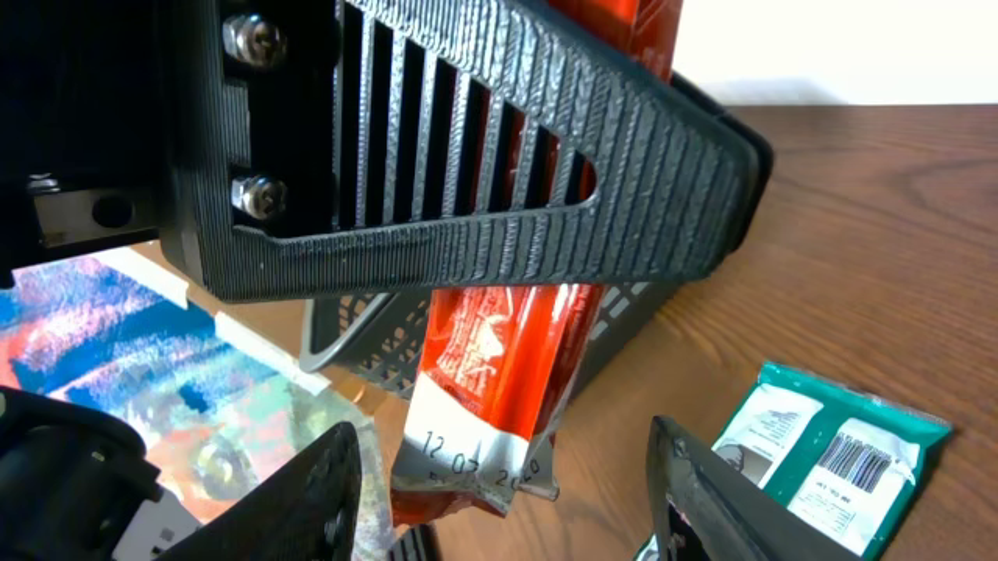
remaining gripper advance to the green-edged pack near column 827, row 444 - 22.0 centimetres
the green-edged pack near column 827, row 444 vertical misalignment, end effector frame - 19.9 centimetres down
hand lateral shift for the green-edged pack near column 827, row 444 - 24.8 centimetres to the right
